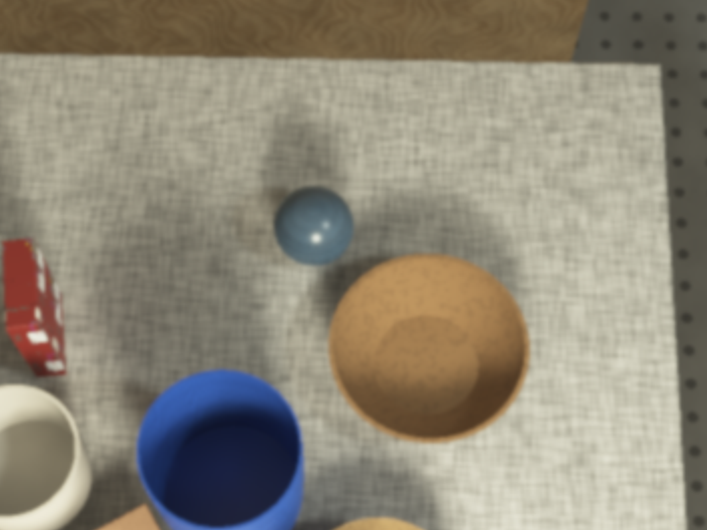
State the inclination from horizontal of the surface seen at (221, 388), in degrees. 89°
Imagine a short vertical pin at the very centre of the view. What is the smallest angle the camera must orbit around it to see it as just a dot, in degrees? 23°
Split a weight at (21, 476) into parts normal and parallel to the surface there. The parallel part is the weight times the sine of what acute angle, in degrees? 0°
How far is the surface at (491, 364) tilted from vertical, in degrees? 45°
